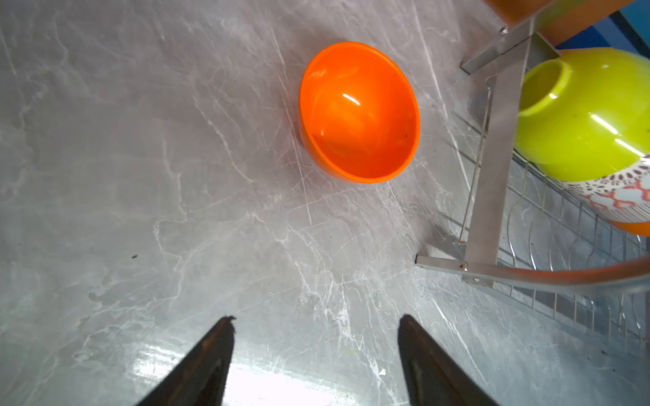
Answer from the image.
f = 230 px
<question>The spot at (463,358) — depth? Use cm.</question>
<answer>Approximately 26.2cm.</answer>
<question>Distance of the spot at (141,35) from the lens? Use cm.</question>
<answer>18.9cm or so.</answer>
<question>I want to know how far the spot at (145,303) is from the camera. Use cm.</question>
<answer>Somewhere near 17.1cm.</answer>
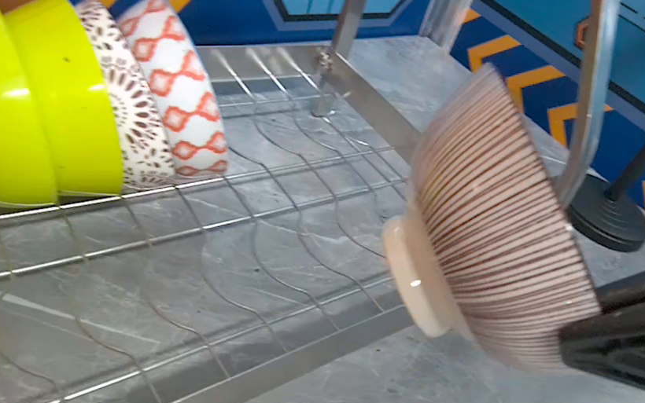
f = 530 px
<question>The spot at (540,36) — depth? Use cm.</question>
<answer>Approximately 80.4cm.</answer>
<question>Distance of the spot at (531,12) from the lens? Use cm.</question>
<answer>81.2cm or so.</answer>
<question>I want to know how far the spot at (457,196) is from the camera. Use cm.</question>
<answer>Somewhere near 16.8cm.</answer>
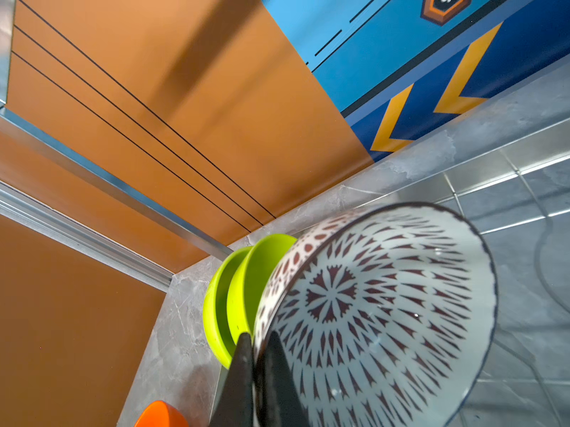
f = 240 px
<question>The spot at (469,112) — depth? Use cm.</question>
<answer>Approximately 30.7cm.</answer>
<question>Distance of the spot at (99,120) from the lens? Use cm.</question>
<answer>34.8cm or so.</answer>
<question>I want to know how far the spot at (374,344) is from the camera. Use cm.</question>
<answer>Somewhere near 14.3cm.</answer>
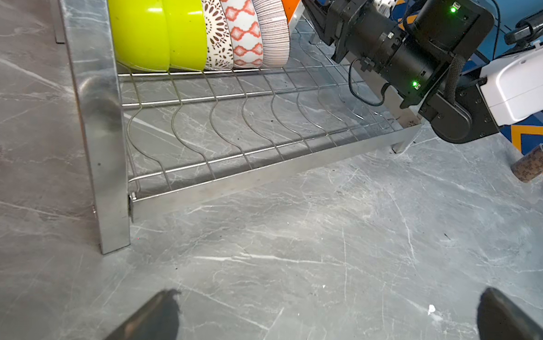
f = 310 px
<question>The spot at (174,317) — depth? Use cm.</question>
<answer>Approximately 10.5cm.</answer>
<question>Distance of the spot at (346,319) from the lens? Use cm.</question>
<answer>30.7cm or so.</answer>
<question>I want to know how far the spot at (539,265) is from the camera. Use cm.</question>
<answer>Somewhere near 41.0cm.</answer>
